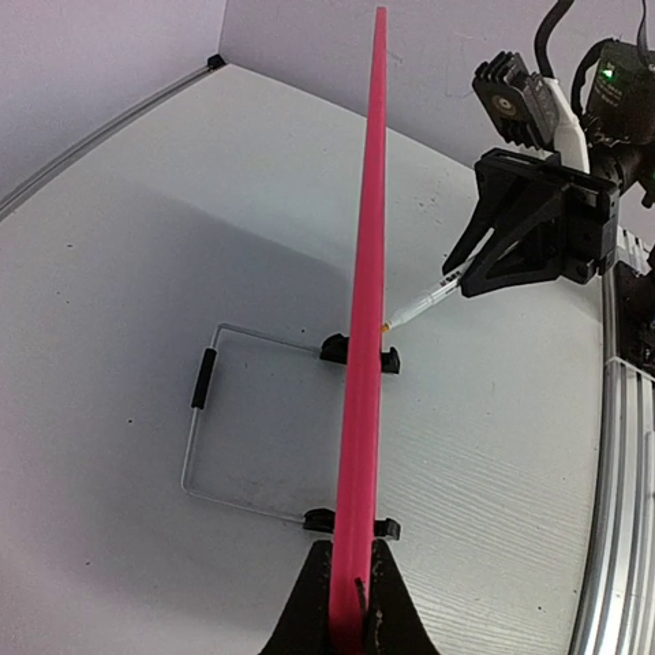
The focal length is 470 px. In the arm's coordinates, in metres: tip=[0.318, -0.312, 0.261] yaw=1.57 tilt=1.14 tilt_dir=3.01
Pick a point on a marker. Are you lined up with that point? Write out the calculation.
Marker: at (449, 285)
Spot straight below the gripper: (260, 606)
Error right in the image ≈ 0.072 m
Error up in the image ≈ 0.156 m
Image right, in the arm's axes = (cos(yaw), sin(yaw)) = (cos(1.57), sin(1.57)) = (0.001, 1.000)
Image up, in the arm's axes = (-sin(yaw), cos(yaw)) = (-1.000, 0.001)
Move = error right × image right + error up × image up = 0.072 × (0.001, 1.000) + 0.156 × (-1.000, 0.001) = (-0.156, 0.072) m
New position = tip + move = (0.318, -0.312) + (-0.156, 0.072) = (0.162, -0.240) m
Distance to move = √((-0.156)² + 0.072²) = 0.172 m
Lined up (within 0.02 m)? 0.172 ≥ 0.02, so no
